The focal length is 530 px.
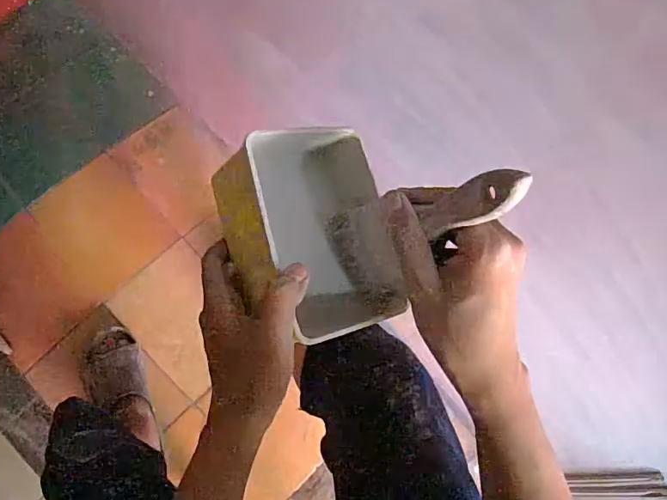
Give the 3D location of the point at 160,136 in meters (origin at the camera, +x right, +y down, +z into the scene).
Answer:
(-0.356, -0.246, 1.051)

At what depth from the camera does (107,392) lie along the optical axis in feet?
2.630

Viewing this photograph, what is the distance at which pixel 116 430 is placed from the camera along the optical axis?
0.377 meters

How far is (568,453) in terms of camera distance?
0.835m

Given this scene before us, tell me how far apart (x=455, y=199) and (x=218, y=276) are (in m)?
0.175

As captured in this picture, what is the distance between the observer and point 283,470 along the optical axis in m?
0.942

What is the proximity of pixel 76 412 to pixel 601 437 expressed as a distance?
2.546 ft

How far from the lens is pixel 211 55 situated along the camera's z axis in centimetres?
91.1

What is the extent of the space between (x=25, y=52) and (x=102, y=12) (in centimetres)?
19.1

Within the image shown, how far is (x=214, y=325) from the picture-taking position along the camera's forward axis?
366 mm

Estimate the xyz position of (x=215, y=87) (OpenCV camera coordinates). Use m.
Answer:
(-0.219, -0.316, 0.963)

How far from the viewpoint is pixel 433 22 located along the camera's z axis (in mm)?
586

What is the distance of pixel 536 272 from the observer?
0.704 metres

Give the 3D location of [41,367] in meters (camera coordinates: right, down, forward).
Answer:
(-0.510, 0.191, 0.806)

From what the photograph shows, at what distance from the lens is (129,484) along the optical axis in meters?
0.347
